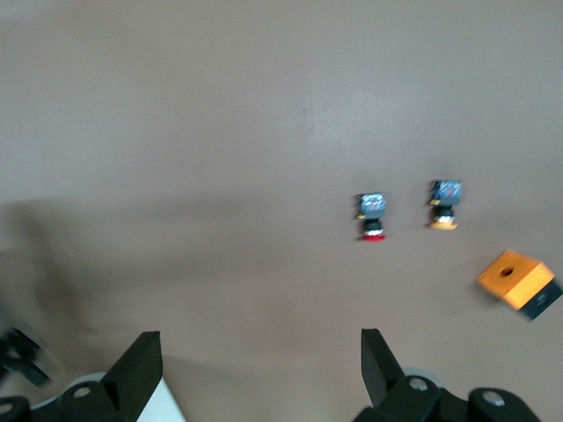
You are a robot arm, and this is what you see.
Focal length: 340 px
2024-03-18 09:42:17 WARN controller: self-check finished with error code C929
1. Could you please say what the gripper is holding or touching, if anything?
The gripper does not appear to be holding or touching anything.
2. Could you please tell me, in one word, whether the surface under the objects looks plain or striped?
Plain
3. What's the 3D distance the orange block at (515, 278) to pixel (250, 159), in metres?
Just about 0.456 meters.
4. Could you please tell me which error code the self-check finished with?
The self-check finished with error code C929.
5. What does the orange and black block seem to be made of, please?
It seems to be made of plastic.
